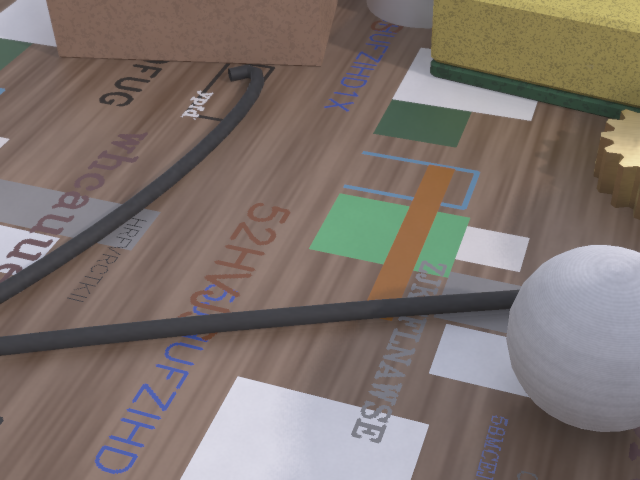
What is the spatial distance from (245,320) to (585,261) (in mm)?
91

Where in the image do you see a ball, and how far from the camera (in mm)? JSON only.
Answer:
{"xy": [581, 337], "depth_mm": 199}

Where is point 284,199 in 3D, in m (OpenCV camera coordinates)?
(-0.011, -0.013, 0.298)

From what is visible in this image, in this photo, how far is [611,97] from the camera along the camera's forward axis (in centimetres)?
32.2

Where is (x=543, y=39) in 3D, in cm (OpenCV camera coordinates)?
(7.6, -6.8, 32.2)

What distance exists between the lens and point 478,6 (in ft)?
1.07

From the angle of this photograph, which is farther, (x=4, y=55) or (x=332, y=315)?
(x=4, y=55)

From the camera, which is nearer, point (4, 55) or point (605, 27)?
point (605, 27)

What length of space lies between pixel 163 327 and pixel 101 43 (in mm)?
160

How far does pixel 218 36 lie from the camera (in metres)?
0.36

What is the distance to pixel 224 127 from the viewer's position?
32.2cm

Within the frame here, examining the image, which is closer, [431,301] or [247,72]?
[431,301]

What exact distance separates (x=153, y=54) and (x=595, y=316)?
22.6cm

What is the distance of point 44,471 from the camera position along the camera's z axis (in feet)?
0.72

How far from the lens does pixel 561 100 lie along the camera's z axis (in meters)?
0.33

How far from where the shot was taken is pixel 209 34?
358 mm

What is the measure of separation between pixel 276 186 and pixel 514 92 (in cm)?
9.8

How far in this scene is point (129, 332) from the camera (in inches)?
9.77
